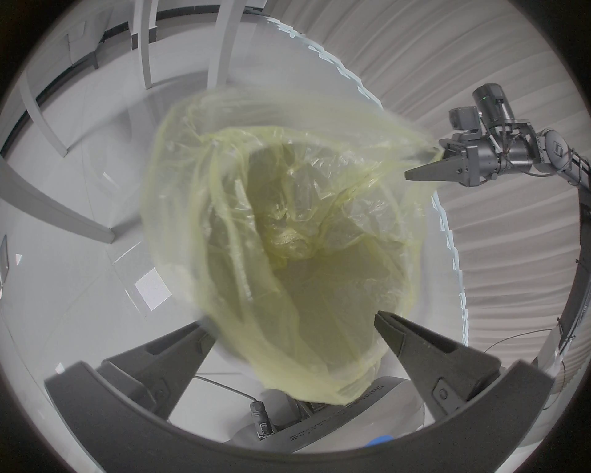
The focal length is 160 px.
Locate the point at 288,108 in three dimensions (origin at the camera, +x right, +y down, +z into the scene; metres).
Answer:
(-0.025, -0.454, 0.468)

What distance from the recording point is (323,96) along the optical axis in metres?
0.583

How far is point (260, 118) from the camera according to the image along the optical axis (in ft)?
1.350

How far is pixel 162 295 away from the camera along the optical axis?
9.59 inches

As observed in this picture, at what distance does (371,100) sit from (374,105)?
0.194ft

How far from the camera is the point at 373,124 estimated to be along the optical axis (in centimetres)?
71.0

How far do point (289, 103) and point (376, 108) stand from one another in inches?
30.67

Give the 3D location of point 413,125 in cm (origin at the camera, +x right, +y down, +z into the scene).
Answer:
(75.2, -71.4, 73.2)

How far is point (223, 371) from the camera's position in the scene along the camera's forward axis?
25.5 cm

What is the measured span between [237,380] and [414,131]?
1.441 metres

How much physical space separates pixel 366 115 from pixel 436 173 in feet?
2.871

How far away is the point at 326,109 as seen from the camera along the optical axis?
559 mm

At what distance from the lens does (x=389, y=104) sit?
0.767m

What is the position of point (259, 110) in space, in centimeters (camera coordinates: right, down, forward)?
(-11.5, -40.4, 41.6)

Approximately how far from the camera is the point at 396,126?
843mm

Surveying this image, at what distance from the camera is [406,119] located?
2.514 feet
